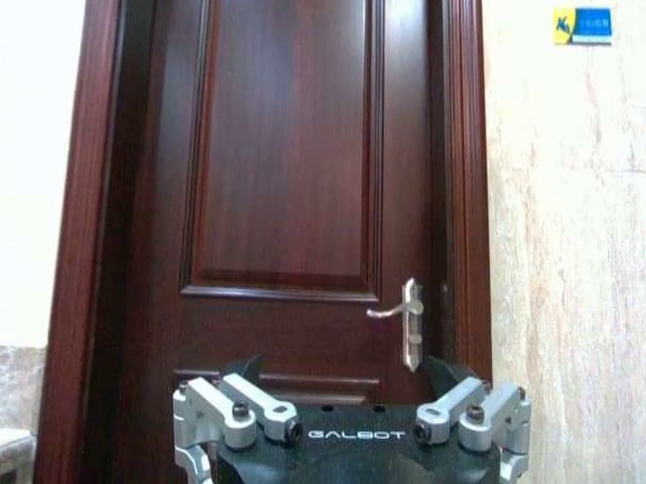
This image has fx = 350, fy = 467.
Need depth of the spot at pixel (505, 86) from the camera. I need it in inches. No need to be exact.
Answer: Its depth is about 28 inches.
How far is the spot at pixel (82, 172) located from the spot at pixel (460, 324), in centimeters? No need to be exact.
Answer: approx 76 centimeters
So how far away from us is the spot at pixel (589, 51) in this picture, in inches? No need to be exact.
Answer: Looks like 28 inches.
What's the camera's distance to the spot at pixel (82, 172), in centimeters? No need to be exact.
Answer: Maybe 70 centimeters.
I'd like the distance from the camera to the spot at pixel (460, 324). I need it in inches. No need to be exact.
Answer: Depth: 25 inches.
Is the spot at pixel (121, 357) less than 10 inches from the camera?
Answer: Nope
